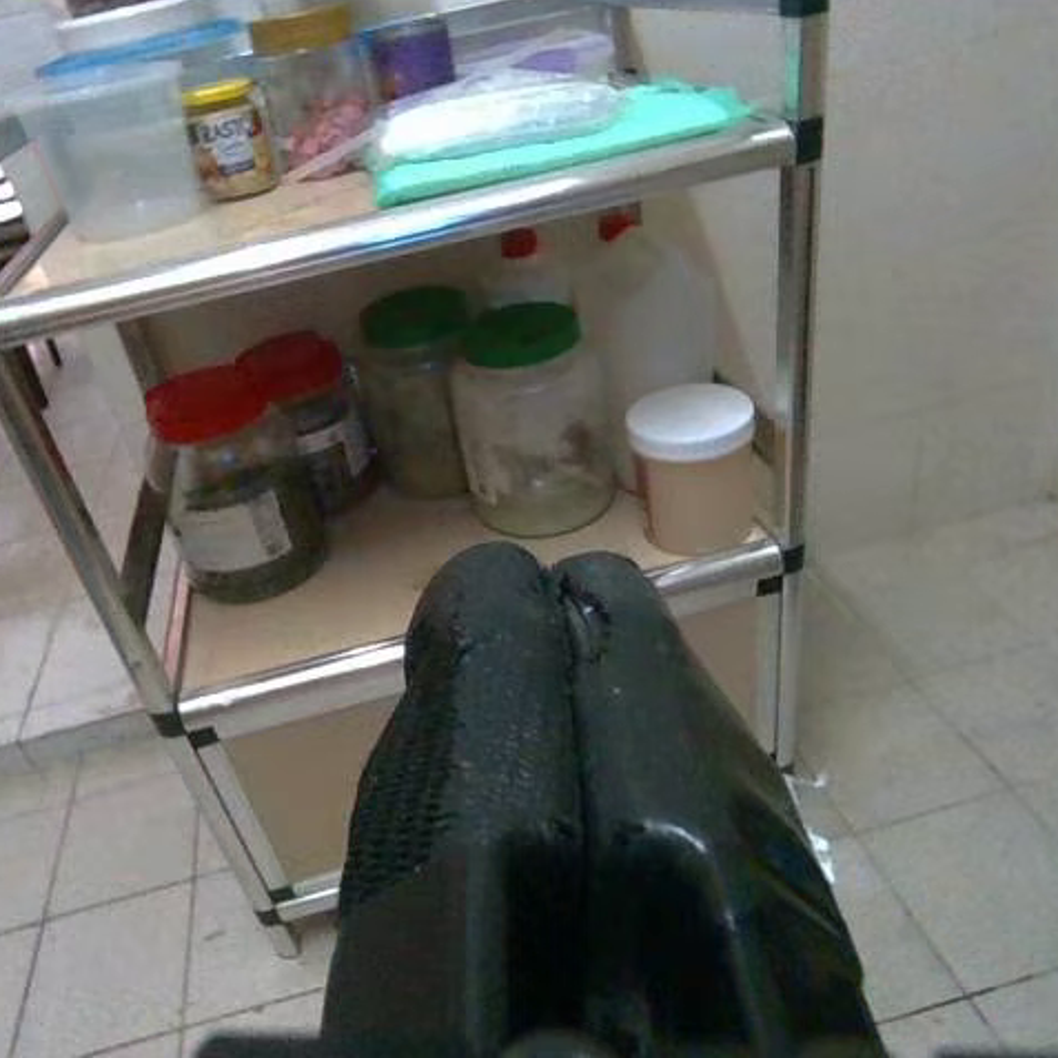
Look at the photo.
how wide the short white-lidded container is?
Width-wise, the short white-lidded container comes in at 3.7 inches.

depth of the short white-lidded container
The short white-lidded container appears at a camera distance of 29.2 inches.

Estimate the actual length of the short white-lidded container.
The longest side of the short white-lidded container is approximately 5.9 inches.

